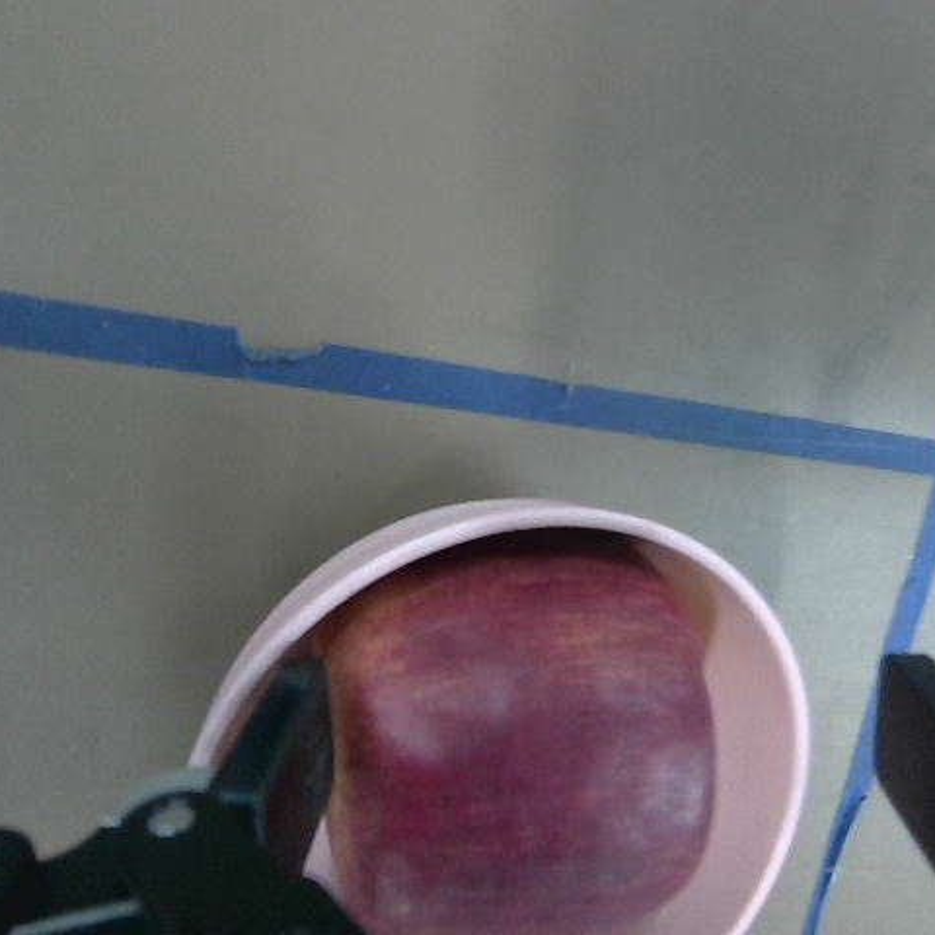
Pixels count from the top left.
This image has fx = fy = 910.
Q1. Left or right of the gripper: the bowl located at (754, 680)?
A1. In the photo, the bowl located at (754, 680) is found to the right of the gripper.

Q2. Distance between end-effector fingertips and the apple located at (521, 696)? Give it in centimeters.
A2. The gap from the gripper tips to the apple located at (521, 696) is around 1.7 cm.

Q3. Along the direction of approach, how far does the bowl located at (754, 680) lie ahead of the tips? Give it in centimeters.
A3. The forward distance from the fingertips along the tool axis to the bowl located at (754, 680) is 3.5 cm.

